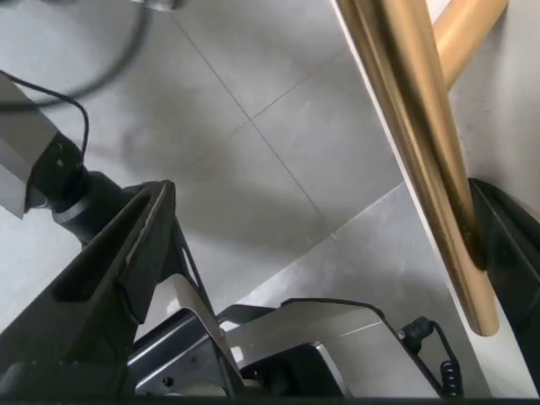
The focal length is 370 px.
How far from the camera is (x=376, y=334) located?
21.81 inches

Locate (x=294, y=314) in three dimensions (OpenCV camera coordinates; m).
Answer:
(0.040, 0.185, 0.614)

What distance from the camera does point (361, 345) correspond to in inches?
21.93

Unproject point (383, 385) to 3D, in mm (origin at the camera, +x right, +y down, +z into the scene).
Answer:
(165, 267, 534)

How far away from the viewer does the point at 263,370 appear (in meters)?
0.588

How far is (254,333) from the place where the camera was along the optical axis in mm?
620

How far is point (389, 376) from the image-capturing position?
53.4 centimetres

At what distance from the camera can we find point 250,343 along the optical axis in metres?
0.609

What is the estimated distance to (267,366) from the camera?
58.7 cm

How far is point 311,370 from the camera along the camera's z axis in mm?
567

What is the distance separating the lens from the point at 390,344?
54.4 centimetres

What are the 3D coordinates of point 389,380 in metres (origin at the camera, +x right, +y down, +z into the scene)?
(0.175, 0.260, 0.533)
